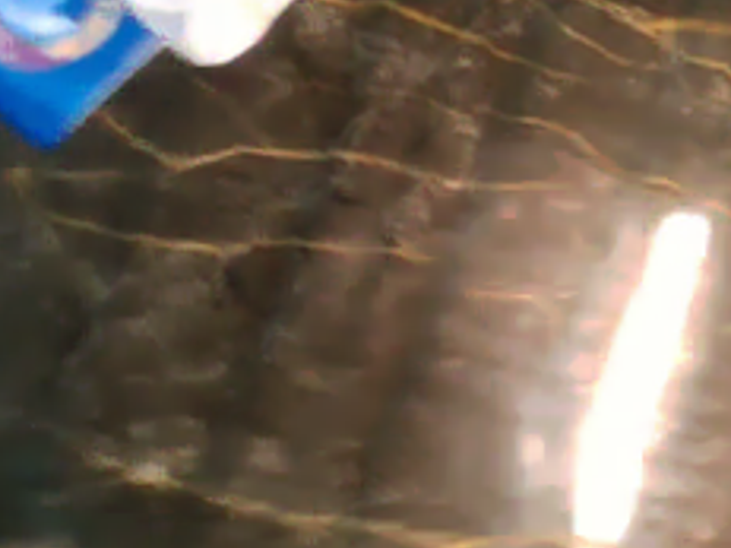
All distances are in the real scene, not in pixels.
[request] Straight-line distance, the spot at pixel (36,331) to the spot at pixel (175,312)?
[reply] 0.031 meters
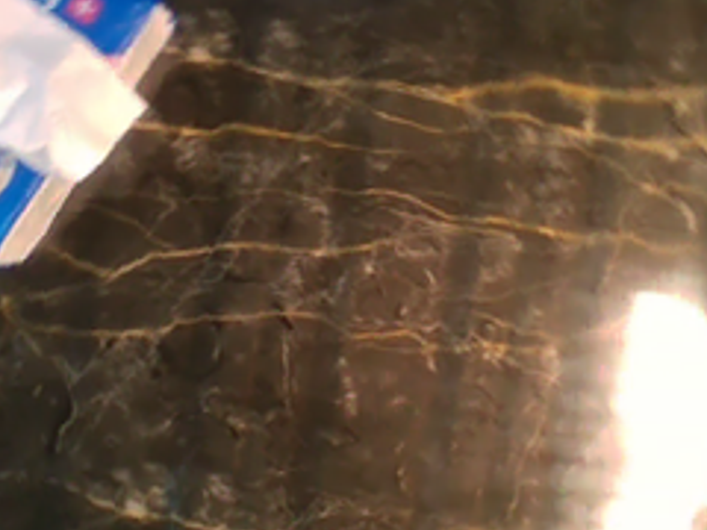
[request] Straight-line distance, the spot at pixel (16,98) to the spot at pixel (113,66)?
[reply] 0.030 meters
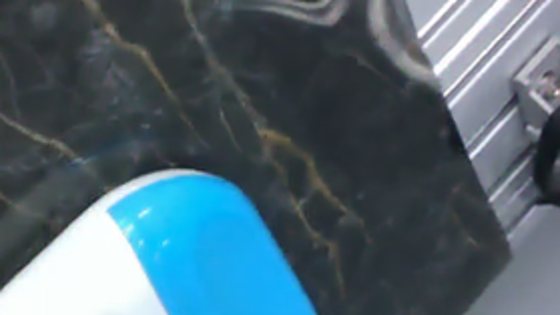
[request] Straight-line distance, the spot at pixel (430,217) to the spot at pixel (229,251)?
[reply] 0.150 meters
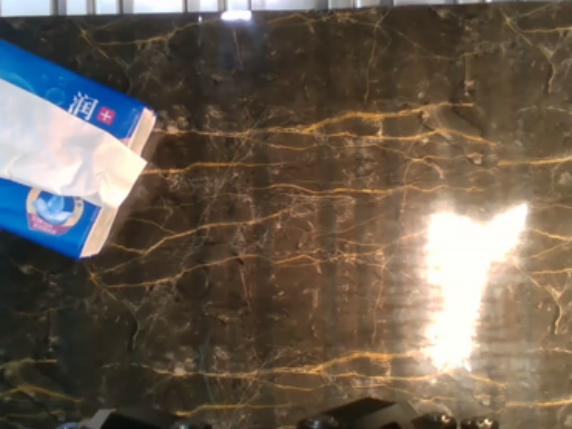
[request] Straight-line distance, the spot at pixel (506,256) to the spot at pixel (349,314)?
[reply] 0.102 meters
